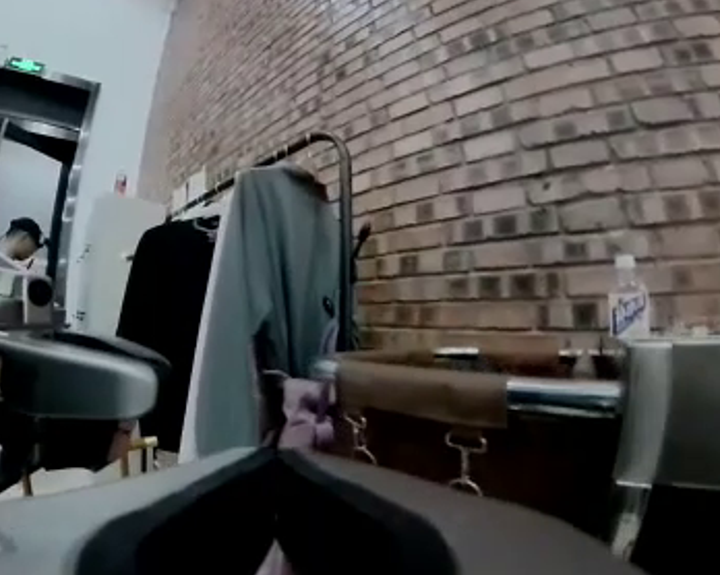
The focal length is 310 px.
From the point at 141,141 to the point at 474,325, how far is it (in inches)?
121.29

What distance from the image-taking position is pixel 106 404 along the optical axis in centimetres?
9.8

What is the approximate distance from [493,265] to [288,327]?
0.430 m

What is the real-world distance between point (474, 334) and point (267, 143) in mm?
1003

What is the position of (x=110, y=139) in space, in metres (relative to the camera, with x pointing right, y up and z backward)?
(-2.107, 1.359, -2.049)

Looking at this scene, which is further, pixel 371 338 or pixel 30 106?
pixel 30 106

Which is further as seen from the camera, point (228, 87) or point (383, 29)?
point (228, 87)

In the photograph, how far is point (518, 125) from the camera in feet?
2.076

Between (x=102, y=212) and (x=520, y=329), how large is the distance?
203.3cm

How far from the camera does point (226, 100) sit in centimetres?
138.8

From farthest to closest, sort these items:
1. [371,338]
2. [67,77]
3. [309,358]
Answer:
[67,77] → [371,338] → [309,358]

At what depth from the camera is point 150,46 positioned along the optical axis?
2.262 meters

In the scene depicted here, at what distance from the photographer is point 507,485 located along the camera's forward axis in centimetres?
20.7

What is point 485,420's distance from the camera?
211 millimetres

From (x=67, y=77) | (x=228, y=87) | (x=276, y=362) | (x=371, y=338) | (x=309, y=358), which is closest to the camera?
(x=276, y=362)

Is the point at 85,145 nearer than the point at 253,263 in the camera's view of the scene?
No

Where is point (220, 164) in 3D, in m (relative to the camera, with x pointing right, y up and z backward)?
(-0.645, 0.603, -1.344)

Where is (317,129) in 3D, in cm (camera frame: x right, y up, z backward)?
(-12.3, 52.6, -97.7)

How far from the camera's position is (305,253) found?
60.3 centimetres

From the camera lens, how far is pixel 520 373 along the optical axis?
55.9 centimetres

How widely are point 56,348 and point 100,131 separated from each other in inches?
122.95

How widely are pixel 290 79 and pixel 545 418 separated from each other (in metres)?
1.318

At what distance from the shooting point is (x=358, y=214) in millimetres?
855
